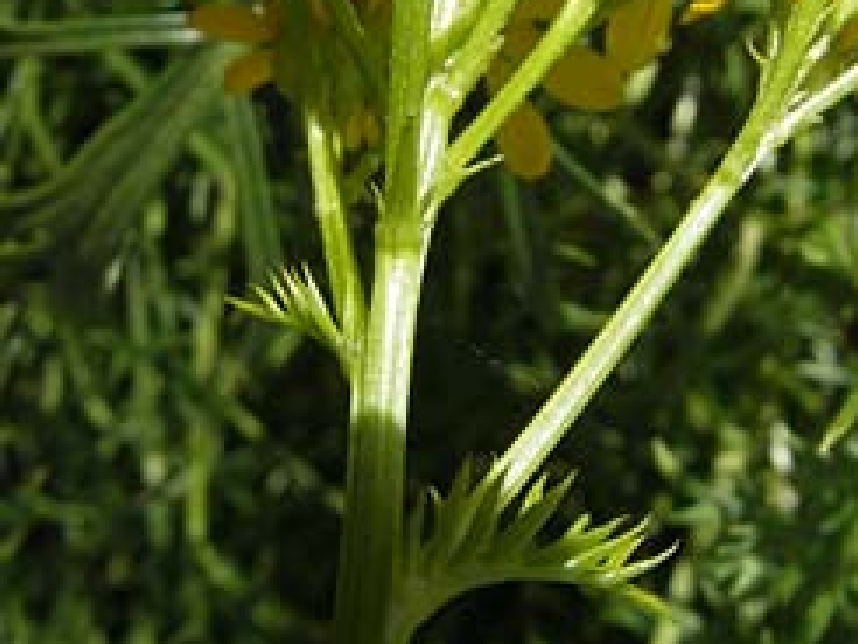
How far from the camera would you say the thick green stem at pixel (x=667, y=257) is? 5.1in
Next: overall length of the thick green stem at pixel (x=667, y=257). 0.8in
